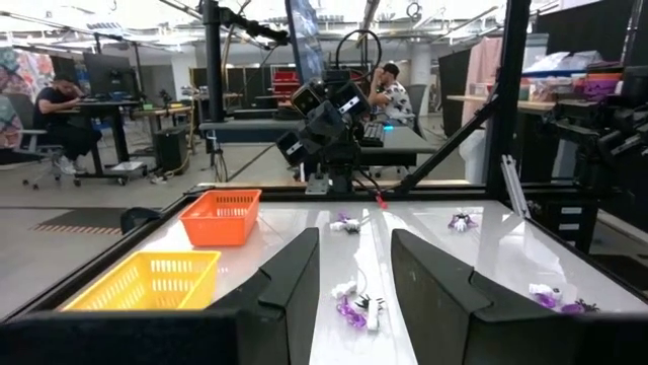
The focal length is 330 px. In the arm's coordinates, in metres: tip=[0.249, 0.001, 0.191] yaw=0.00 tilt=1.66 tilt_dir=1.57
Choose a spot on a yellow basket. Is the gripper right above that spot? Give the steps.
Yellow basket: at (160, 280)
Spot straight below the gripper: below the picture
Offset right in the picture ≈ -0.228 m
Offset up in the picture ≈ 0.271 m
Picture right, in the arm's axes = (cos(yaw), sin(yaw)) = (cos(0.00), sin(0.00)) = (1.000, 0.000)
Picture up, in the arm's axes = (-sin(yaw), cos(yaw)) = (0.000, 1.000)
Move = offset right · picture right + offset up · picture up = -0.228 · (1.000, 0.000) + 0.271 · (0.000, 1.000) = (-0.228, 0.271) m
Goal = tip + move = (0.249, 0.001) + (-0.228, 0.271) = (0.021, 0.272) m
Distance to move = √((-0.228)² + 0.271²) = 0.354 m
Lined up (within 0.02 m)? 0.354 ≥ 0.02, so no
